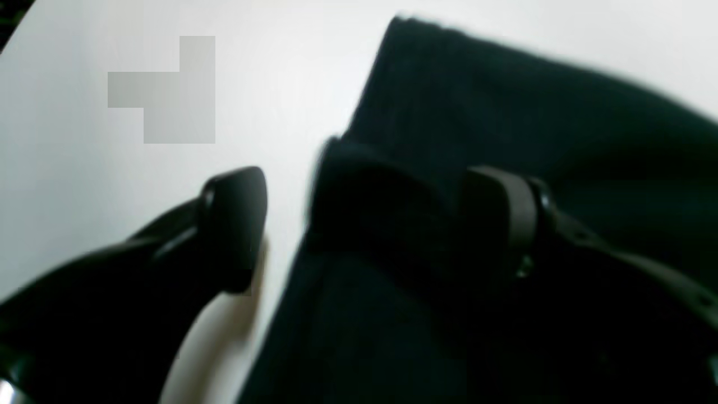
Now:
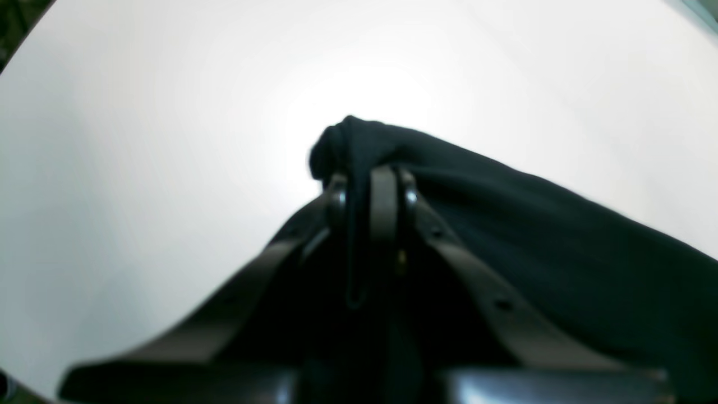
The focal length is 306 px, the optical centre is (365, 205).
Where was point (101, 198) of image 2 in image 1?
[116, 157]
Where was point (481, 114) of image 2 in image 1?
[677, 17]
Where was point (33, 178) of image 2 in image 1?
[46, 133]
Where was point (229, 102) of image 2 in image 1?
[276, 24]
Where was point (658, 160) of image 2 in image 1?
out of view
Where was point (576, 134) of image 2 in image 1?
out of view
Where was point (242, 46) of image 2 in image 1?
out of view
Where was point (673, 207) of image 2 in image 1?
out of view
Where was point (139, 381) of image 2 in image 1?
on the gripper
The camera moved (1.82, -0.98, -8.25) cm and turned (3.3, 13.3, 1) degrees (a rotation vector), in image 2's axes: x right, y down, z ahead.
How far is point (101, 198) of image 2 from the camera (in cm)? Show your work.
Same point in image 1: (116, 157)
Lens distortion: small
With the camera's turn undone = (116, 157) rotated by (-3.3, -13.3, -1) degrees = (-31, 171)
Disparity in x = -31 − 101 = -132 px
Pixels from centre = -31 − 365 = -396 px
Depth = (focal length × move right − pixels from centre × move ahead) ÷ disparity = (306 × 1.82 − (-396) × (-8.25)) ÷ (-132) = (556.92 − 3267) ÷ (-132) = -2710.08 ÷ (-132) = 20.5 cm
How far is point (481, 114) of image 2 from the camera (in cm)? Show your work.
Same point in image 1: (677, 17)
Lens distortion: too large to triangulate
Depth by eye ≈ 28.6 cm
